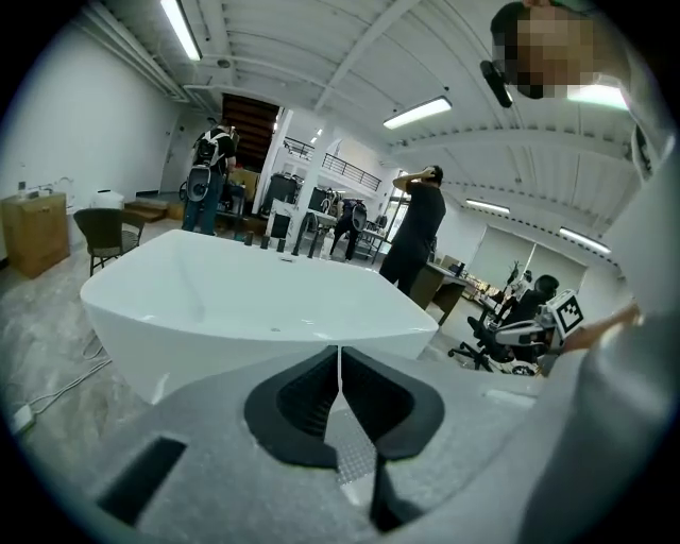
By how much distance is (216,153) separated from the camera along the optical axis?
1.391 m

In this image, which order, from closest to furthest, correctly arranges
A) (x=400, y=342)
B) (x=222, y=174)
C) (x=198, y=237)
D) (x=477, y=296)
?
(x=400, y=342), (x=198, y=237), (x=222, y=174), (x=477, y=296)

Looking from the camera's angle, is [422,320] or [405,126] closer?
[422,320]

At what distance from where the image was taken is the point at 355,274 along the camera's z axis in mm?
1083

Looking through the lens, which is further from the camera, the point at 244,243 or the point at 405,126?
the point at 405,126

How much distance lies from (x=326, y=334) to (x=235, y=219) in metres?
3.021

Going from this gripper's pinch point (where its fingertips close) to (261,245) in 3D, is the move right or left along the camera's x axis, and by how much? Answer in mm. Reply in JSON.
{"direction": "left", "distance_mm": 483}

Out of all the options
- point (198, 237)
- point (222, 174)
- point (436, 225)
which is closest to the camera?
point (198, 237)

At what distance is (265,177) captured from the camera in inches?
107.87

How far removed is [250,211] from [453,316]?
14.653 ft

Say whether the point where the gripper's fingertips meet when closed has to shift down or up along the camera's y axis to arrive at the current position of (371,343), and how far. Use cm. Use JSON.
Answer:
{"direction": "down", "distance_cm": 21.1}

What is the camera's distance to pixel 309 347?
41.9 cm

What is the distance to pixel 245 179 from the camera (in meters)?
2.448

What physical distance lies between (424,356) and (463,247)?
497.9 cm

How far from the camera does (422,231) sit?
3.896 feet

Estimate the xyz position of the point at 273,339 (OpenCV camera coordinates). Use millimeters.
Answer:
(-168, 183, 374)

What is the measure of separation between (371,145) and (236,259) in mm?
3731

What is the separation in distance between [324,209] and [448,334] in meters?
3.228

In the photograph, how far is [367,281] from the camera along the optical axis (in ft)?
3.494

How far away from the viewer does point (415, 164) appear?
3521 millimetres

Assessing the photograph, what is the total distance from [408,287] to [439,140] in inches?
110.03

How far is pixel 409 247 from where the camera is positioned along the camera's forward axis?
120.4cm

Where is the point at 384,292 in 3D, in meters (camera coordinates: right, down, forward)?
(0.283, 0.153, 0.980)

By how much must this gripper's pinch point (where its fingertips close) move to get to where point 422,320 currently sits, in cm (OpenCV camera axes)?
(42.4, 21.7, 64.5)

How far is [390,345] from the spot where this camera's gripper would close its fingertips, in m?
0.574

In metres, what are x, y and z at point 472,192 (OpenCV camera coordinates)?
(3.518, -2.004, 3.266)

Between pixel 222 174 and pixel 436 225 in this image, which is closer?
pixel 436 225
